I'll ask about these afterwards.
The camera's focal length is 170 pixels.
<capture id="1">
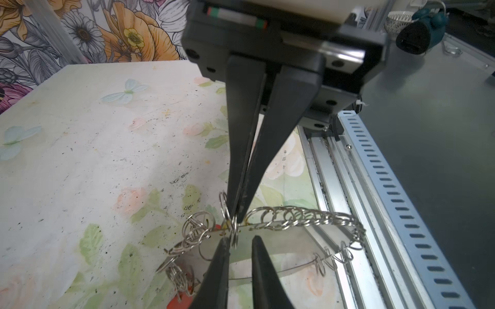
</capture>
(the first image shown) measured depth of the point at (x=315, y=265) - 20.6 centimetres
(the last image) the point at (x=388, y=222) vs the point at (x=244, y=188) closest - The point at (x=244, y=188)
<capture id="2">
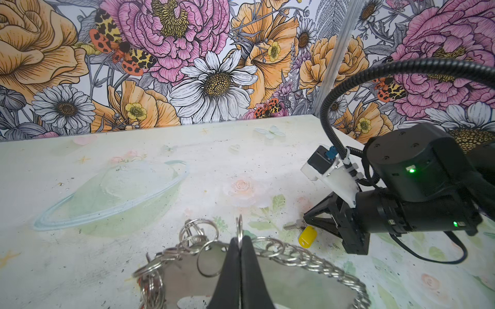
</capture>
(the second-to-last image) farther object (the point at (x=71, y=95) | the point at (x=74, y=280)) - The point at (x=71, y=95)
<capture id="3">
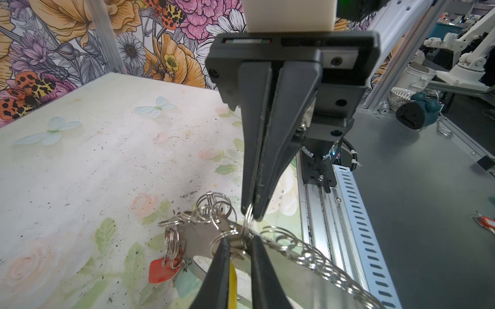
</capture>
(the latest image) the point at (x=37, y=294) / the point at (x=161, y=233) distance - 14.8 centimetres
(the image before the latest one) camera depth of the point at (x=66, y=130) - 51.6 centimetres
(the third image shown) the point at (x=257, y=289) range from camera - 6.4 centimetres
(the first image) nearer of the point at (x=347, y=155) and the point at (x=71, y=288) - The point at (x=71, y=288)
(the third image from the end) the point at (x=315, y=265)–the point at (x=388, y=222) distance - 11.7 centimetres
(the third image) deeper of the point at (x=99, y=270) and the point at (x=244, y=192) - The point at (x=99, y=270)
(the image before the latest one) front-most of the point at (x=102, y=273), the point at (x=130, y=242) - The point at (x=102, y=273)
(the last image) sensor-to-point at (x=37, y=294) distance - 21.7 centimetres
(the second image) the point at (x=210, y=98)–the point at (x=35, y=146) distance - 49.2 centimetres
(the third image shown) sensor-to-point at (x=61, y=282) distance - 22.6 centimetres
